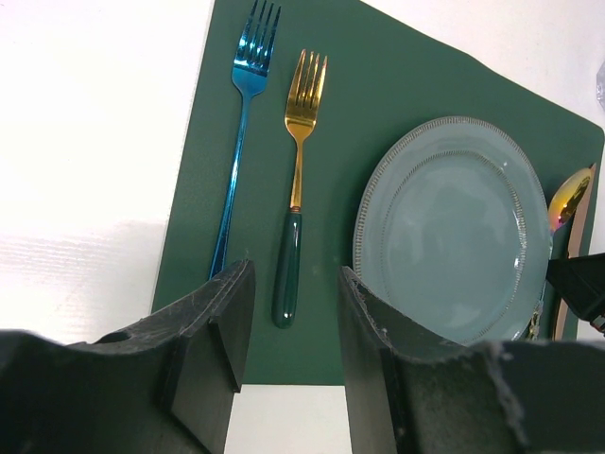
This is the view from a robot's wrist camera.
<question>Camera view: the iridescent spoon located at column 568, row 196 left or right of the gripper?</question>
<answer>Right.</answer>
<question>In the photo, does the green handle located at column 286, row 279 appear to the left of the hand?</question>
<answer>Yes.</answer>
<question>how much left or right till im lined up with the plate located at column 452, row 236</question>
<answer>Right 13.0 cm.</answer>
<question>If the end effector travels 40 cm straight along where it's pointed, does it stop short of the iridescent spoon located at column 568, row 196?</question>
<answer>No.</answer>
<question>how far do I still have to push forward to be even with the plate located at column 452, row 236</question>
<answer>11.9 cm.</answer>
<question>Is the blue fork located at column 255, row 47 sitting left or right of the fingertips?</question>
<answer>Left.</answer>
